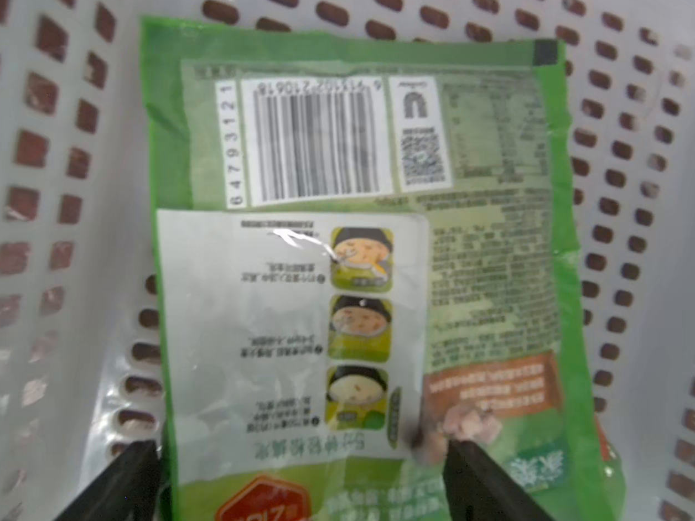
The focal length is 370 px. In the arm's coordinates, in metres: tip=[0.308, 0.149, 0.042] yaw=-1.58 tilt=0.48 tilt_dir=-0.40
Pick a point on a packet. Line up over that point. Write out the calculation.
Packet: pixel (367, 251)
Where the gripper would land: (303, 459)
Error right in the image ≈ 0.018 m
Error up in the image ≈ 0.049 m
Image right, in the arm's axes = (cos(yaw), sin(yaw)) = (cos(-1.58), sin(-1.58)) = (-0.009, -1.000)
Image up, in the arm's axes = (-sin(yaw), cos(yaw)) = (1.000, -0.009)
Move = error right · image right + error up · image up = 0.018 · (-0.009, -1.000) + 0.049 · (1.000, -0.009) = (0.049, -0.018) m
Goal = tip + move = (0.308, 0.149) + (0.049, -0.018) = (0.357, 0.131) m
Length of the move = √(0.049² + (-0.018)²) = 0.052 m
Lined up before moving (within 0.02 m)? 0.052 ≥ 0.02, so no
